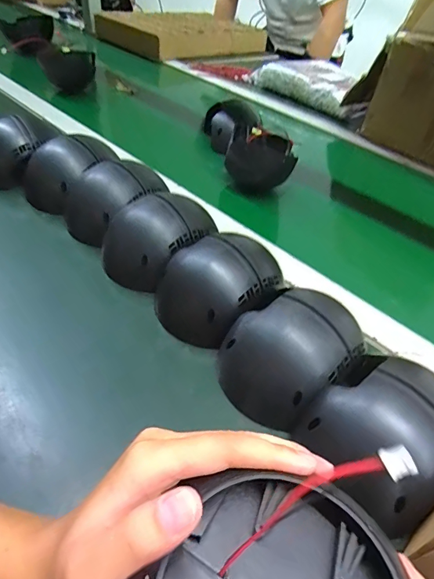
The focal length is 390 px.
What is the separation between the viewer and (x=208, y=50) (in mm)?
1087

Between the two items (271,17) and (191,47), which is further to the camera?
(271,17)

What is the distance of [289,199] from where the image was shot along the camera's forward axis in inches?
36.63

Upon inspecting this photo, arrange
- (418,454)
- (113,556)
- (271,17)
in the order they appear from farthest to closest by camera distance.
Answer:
(271,17)
(418,454)
(113,556)

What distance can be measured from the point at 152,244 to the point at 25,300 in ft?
0.458

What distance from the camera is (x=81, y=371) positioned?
337mm

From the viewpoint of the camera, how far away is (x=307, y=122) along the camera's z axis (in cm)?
92.9

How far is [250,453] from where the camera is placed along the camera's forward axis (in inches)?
6.99

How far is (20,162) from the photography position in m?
0.487

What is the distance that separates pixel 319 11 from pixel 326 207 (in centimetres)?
89.3

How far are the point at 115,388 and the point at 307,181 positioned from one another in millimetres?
714

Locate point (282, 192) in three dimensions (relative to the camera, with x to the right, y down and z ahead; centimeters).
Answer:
(15.2, -22.6, 91.4)

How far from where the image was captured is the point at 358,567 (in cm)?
16.9

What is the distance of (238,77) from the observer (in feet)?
3.304

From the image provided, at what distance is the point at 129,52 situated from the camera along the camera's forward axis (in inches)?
38.20

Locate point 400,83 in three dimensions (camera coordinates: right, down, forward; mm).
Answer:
(329, -370, 703)

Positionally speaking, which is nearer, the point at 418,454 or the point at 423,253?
the point at 418,454

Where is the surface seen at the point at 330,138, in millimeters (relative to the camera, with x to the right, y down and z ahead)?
(248, -330, 859)

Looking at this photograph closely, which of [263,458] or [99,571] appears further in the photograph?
[263,458]

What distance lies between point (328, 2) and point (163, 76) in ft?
2.262

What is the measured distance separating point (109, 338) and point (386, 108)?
0.681 meters

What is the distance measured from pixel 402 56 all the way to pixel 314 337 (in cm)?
64.5

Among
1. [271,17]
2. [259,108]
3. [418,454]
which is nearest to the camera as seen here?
[418,454]
